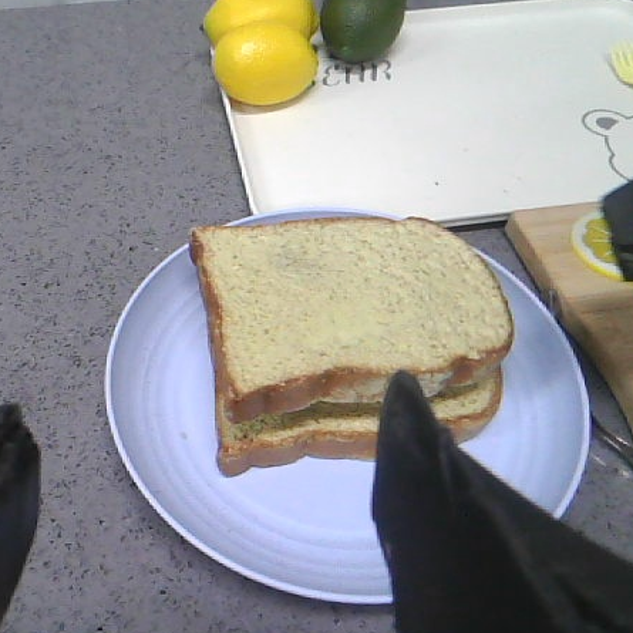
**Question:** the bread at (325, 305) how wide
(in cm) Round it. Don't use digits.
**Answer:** fourteen centimetres

